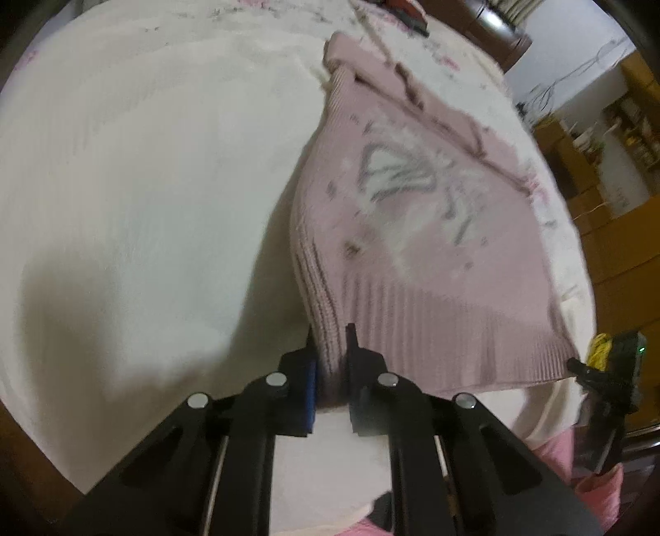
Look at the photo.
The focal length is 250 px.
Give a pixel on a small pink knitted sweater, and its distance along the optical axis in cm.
417,230, 19.2 cm
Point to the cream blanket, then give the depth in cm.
144,185, 11.2 cm
